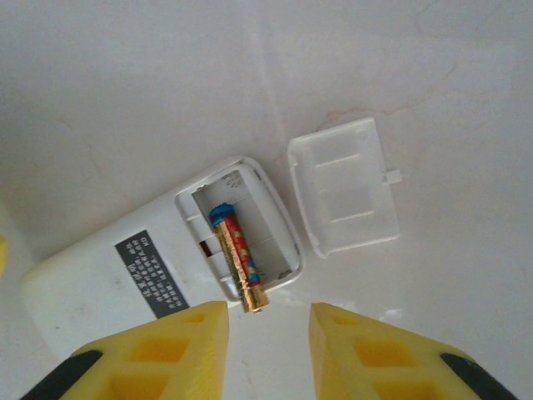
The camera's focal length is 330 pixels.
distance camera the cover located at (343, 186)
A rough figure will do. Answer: Approx. 13cm
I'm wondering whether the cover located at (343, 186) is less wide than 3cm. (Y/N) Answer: N
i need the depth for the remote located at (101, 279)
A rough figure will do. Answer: Approx. 14cm
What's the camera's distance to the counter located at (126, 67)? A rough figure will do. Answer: Approx. 14cm
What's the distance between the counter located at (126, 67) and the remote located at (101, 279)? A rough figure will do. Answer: Approx. 9cm
